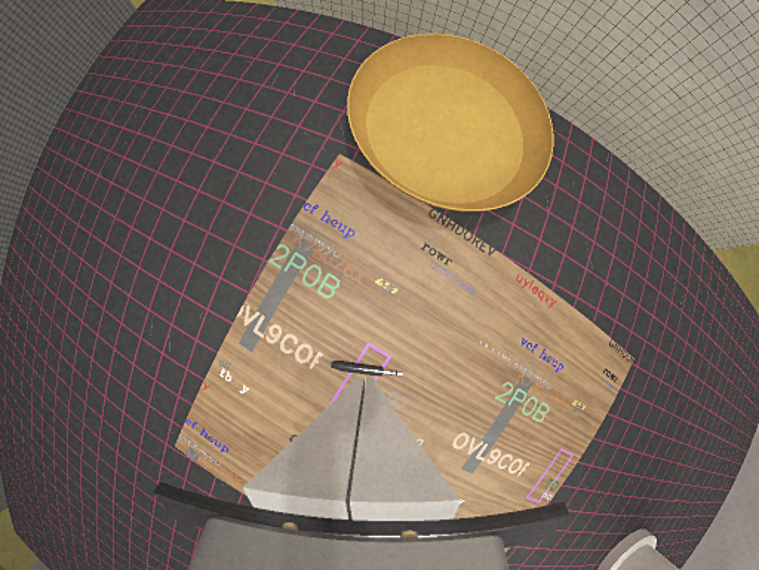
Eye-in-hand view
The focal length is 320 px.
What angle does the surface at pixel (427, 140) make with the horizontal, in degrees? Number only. 0
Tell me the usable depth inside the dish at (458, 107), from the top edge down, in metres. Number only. 0.026
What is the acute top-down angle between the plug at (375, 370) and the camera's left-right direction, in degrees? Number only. 8
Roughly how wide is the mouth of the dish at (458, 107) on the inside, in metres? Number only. 0.147
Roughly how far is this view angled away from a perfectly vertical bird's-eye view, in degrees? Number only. 3
